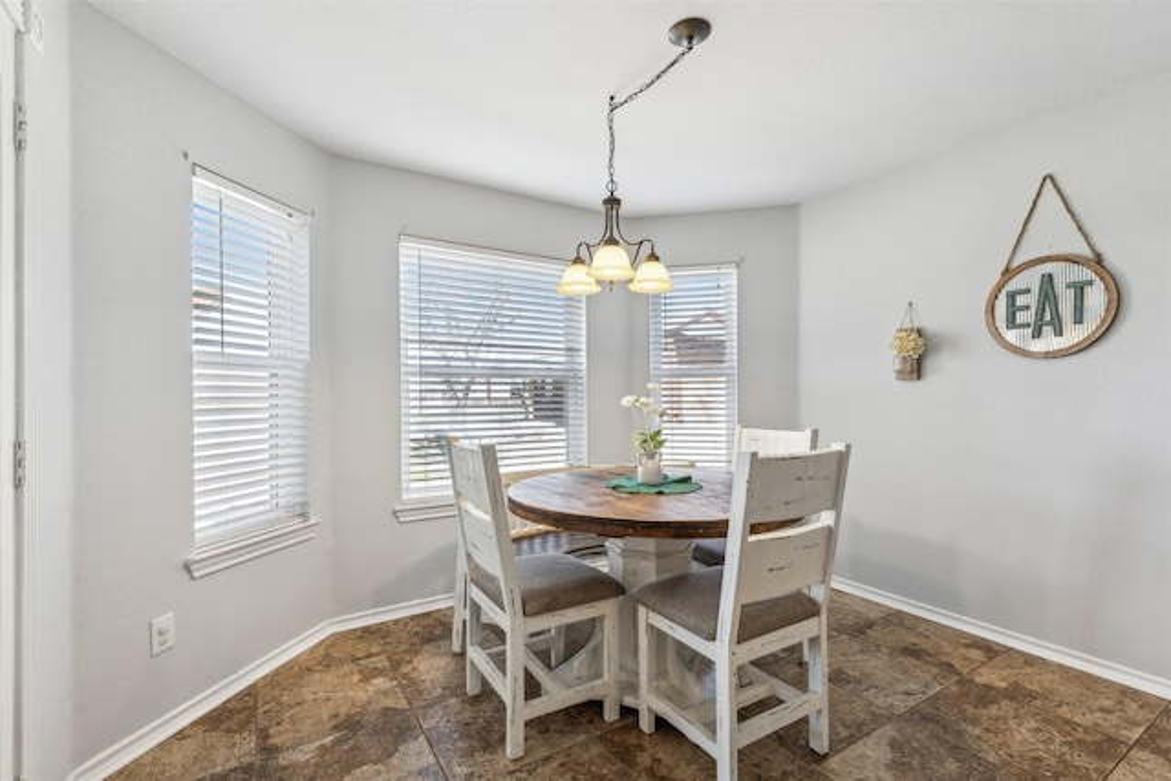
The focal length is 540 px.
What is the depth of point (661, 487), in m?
2.17
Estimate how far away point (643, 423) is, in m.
2.25
